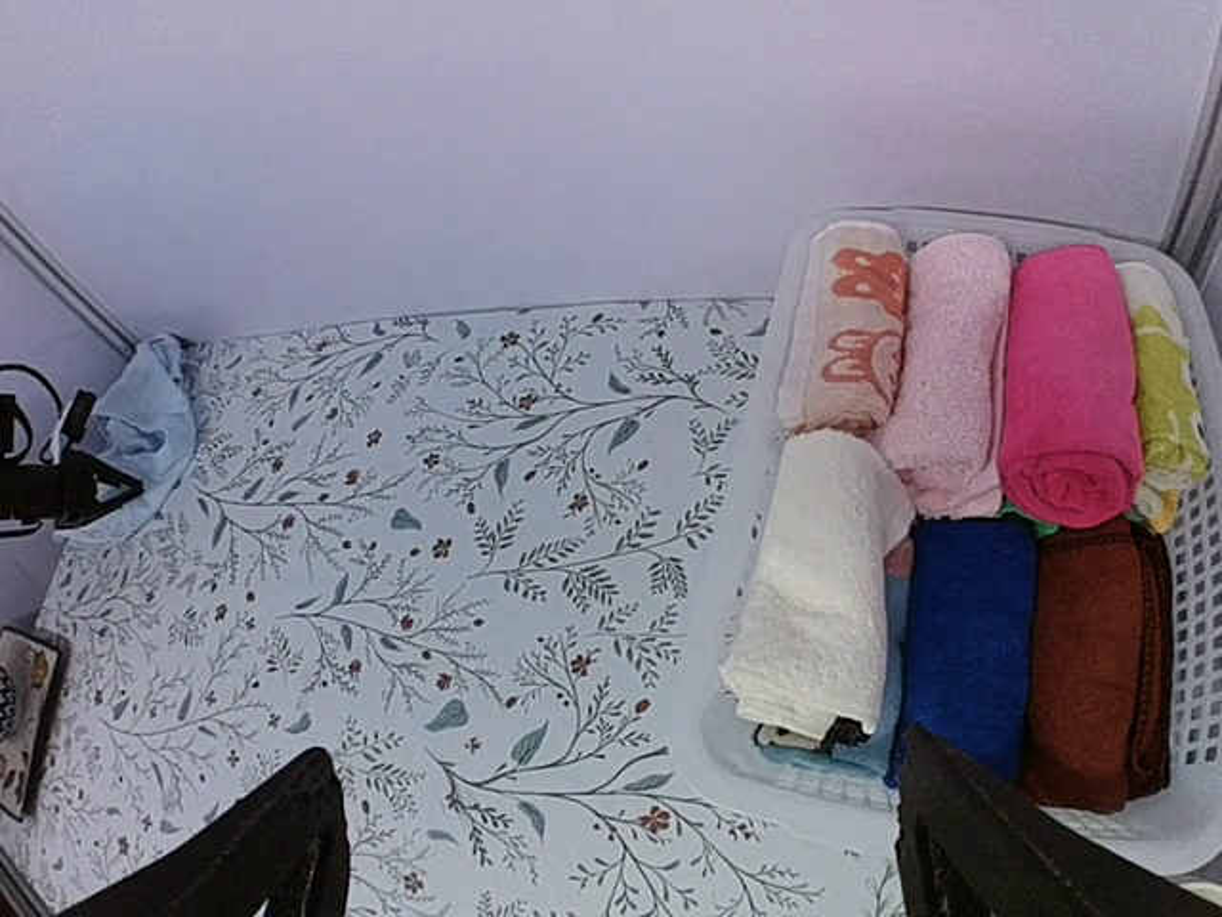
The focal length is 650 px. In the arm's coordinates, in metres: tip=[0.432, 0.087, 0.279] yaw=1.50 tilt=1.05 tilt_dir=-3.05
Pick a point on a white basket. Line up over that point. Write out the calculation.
White basket: at (860, 826)
Going straight down, the gripper lands at: (739, 811)
Error right in the image ~ 0.046 m
Error up in the image ~ -0.013 m
Image right, in the arm's axes = (cos(yaw), sin(yaw)) = (cos(1.50), sin(1.50)) = (0.071, 0.997)
Image up, in the arm's axes = (-sin(yaw), cos(yaw)) = (-0.997, 0.071)
Move = error right * image right + error up * image up = 0.046 * (0.071, 0.997) + (-0.013) * (-0.997, 0.071) = (0.016, 0.045) m
Target = tip + move = (0.432, 0.087) + (0.016, 0.045) = (0.448, 0.132) m
Distance to move = sqrt(0.016**2 + 0.045**2) = 0.048 m
Lined up to begin with (within 0.02 m)? 0.048 >= 0.02, so no
